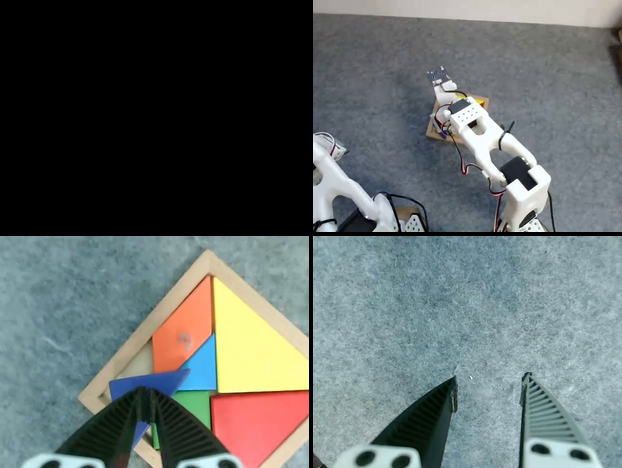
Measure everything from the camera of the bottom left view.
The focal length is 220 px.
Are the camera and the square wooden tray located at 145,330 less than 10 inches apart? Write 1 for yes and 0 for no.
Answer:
1
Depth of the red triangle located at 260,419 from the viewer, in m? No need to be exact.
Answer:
The depth is 0.13 metres.
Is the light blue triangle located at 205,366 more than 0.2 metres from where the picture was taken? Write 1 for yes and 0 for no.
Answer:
0
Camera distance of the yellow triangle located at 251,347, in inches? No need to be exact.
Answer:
Depth: 5 inches.
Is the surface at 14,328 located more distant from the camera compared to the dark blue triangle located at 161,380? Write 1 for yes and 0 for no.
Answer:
1
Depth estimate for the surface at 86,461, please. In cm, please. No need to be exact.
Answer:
Looks like 7 centimetres.
